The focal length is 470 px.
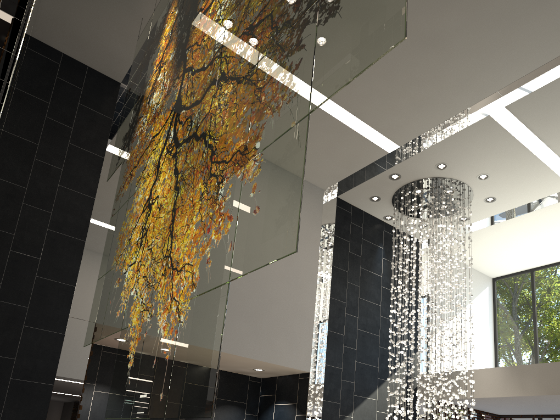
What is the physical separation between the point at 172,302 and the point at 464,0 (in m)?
4.38

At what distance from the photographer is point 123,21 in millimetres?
5808

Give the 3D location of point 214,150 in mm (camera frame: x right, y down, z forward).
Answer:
(-344, -297, 2621)

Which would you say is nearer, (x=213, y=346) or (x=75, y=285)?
(x=213, y=346)

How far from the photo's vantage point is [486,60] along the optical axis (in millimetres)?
5764

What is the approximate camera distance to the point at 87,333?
3632 millimetres

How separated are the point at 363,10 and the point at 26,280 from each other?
4566mm

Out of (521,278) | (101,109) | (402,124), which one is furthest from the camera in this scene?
(521,278)

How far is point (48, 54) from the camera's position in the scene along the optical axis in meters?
6.17

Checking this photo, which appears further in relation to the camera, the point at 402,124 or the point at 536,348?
the point at 536,348

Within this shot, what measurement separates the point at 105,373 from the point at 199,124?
4.73m

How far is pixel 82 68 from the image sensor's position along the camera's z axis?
6369 millimetres

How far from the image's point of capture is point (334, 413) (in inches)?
269

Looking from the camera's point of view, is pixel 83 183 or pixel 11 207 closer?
pixel 11 207

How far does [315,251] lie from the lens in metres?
7.75

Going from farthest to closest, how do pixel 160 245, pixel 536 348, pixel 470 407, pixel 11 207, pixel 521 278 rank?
pixel 521 278, pixel 536 348, pixel 470 407, pixel 11 207, pixel 160 245

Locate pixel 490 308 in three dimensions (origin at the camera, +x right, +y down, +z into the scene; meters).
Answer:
(4.74, 2.17, 10.46)

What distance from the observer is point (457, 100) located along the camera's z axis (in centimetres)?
630

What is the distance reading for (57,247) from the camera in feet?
17.5

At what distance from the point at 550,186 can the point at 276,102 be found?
688 centimetres

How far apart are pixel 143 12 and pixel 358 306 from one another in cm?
511

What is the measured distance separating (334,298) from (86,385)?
3960 millimetres

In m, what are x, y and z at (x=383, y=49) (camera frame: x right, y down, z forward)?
(0.33, -0.49, 1.67)
